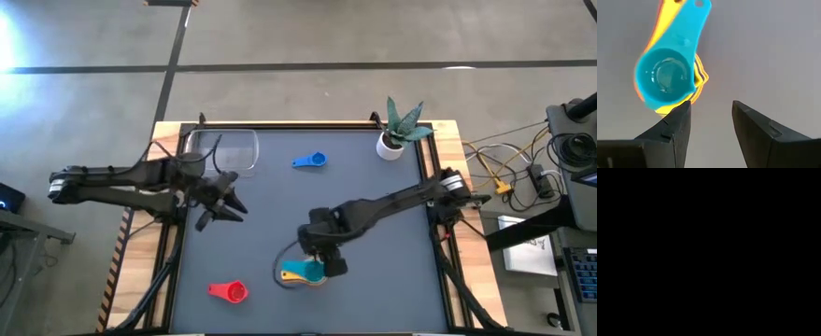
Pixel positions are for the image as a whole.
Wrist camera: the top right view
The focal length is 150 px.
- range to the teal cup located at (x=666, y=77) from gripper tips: 101 millimetres
